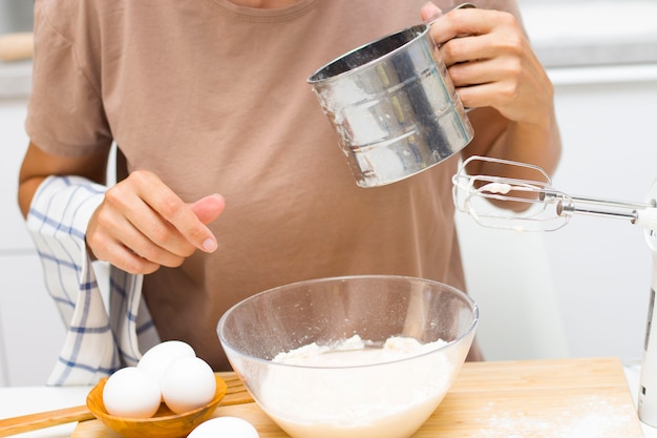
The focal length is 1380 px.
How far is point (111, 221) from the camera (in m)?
1.24
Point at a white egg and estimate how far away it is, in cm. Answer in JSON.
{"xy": [131, 394], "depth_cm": 114.3}
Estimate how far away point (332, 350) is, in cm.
126.4
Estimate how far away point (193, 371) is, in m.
1.16
